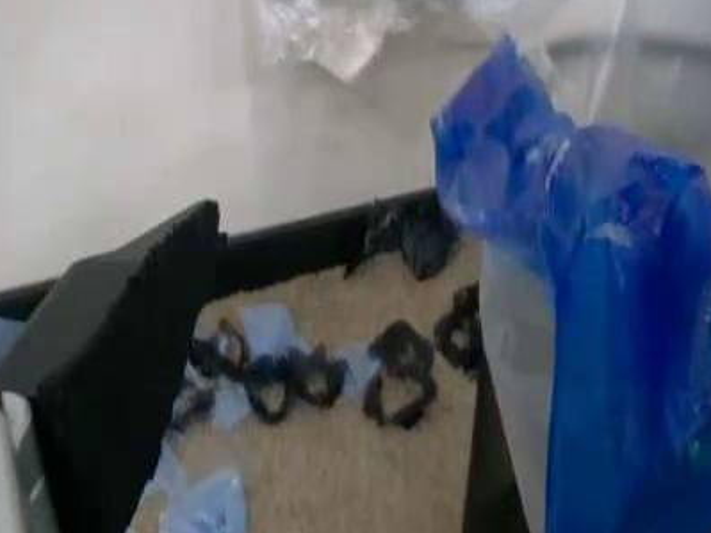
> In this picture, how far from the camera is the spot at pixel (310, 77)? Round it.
52 centimeters.
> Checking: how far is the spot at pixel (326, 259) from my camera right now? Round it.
61 centimeters.
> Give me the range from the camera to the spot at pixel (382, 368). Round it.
53 centimeters.
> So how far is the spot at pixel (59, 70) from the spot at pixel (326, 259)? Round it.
28 centimeters.
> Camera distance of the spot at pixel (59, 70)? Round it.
44 centimeters.
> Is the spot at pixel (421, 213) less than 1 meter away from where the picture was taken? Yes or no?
Yes.
